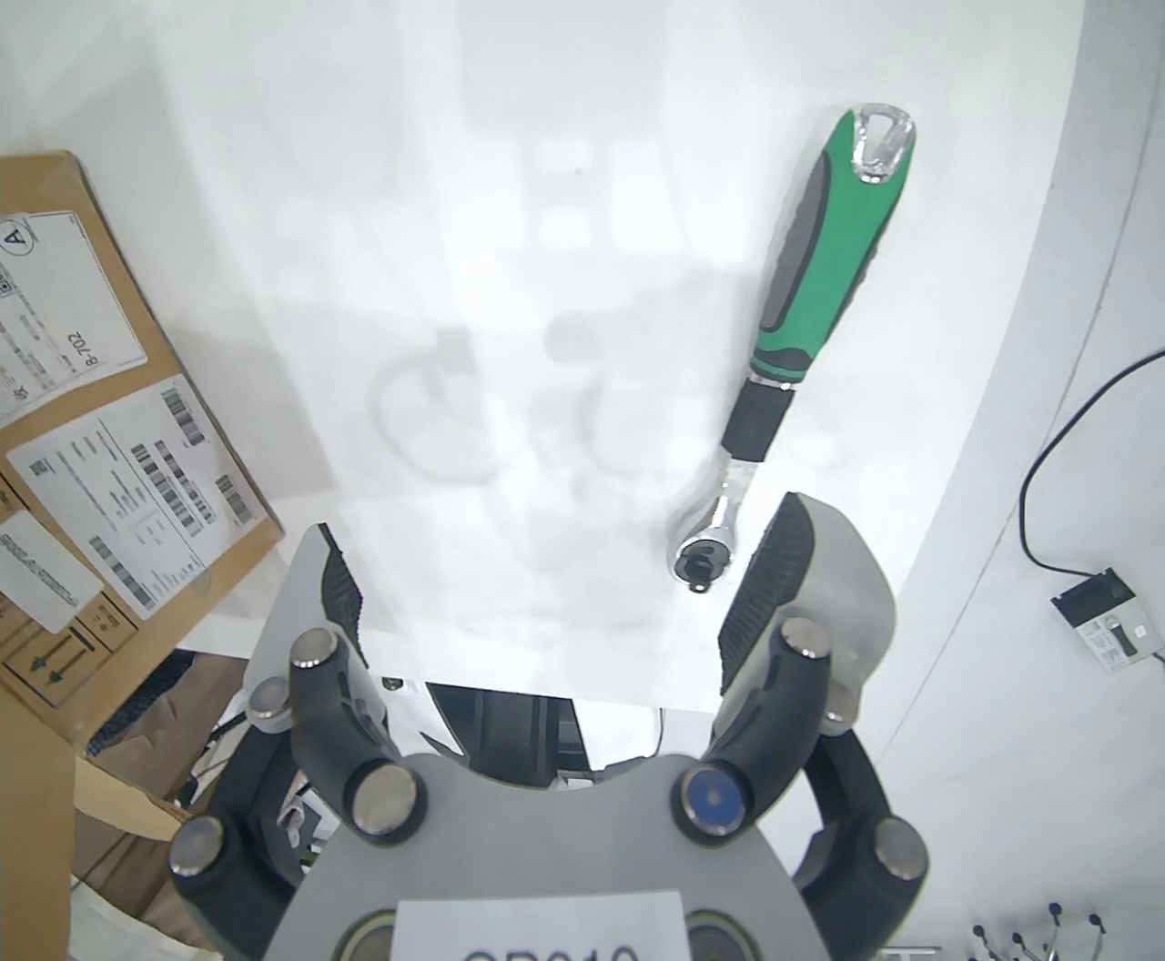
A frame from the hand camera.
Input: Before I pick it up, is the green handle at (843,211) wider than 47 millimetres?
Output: No
